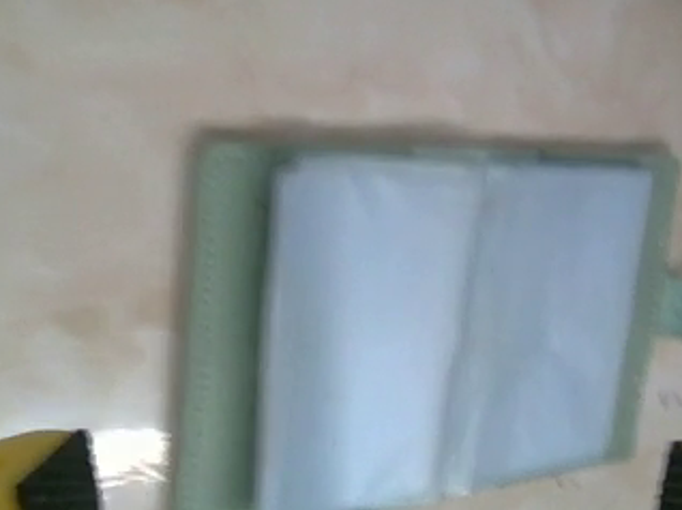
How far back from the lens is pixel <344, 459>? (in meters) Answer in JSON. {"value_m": 0.227}
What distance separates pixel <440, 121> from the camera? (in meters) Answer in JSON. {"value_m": 0.221}
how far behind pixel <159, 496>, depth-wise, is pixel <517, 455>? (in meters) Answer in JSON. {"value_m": 0.053}
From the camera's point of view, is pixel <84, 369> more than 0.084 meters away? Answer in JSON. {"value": true}
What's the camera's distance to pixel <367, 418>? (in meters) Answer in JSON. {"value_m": 0.227}
